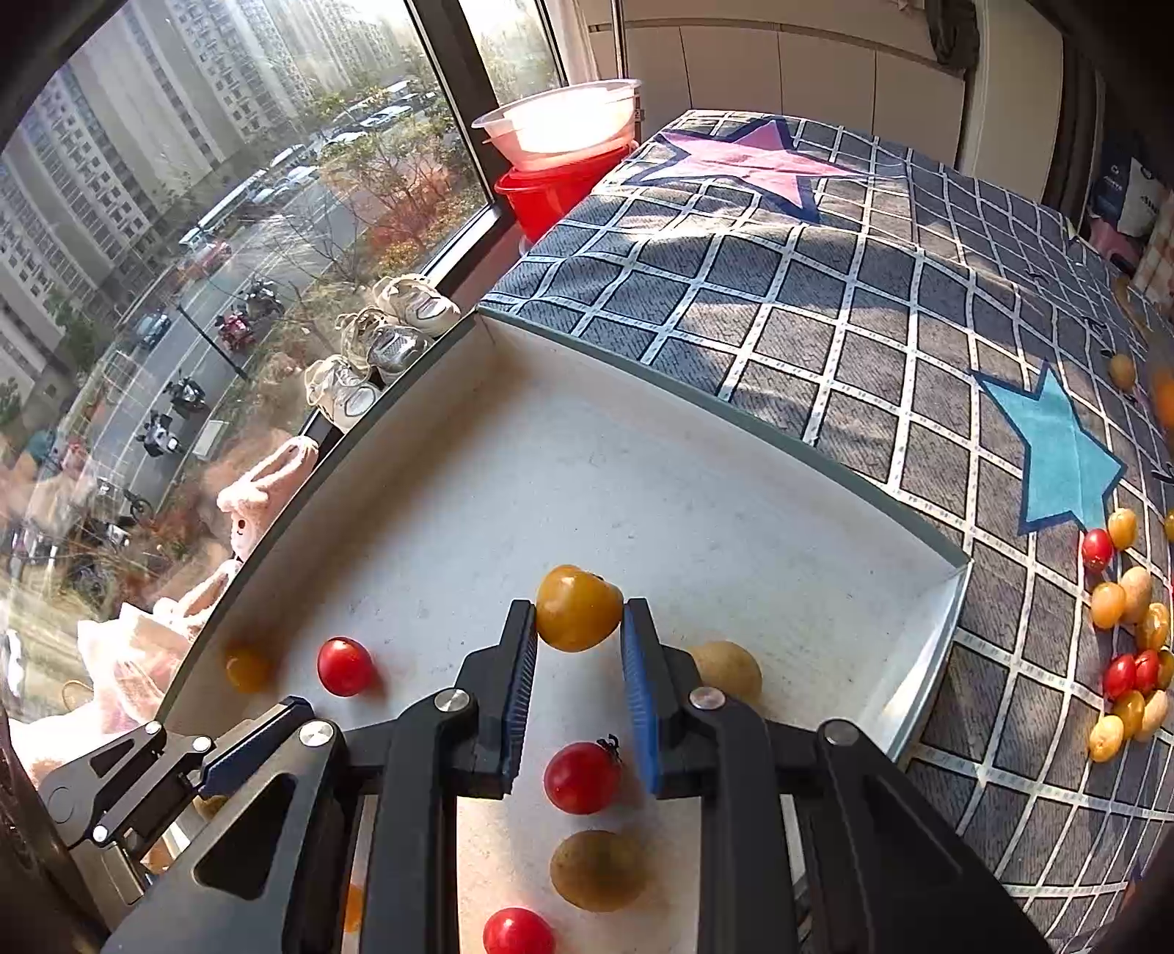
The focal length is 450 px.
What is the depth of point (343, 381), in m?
0.686
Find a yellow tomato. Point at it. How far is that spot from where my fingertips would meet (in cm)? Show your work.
Where the fingertips would meet: at (579, 625), depth ~ 12.9 cm
Yellow tomato: at (577, 607), depth ~ 11.3 cm
Ahead = object depth - fingertip depth = 11.3 - 12.9 = -1.6 cm
Right of the fingertips ~ -0.1 cm
Down from the fingertips ~ -0.9 cm
Total distance = sqrt(ahead**2 + right**2 + down**2) = sqrt((-1.6)**2 + (-0.1)**2 + (-0.9)**2) = 1.8 cm
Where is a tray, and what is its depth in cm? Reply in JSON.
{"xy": [661, 470], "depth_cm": 16.3}
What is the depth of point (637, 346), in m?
0.200
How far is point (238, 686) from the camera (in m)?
0.141
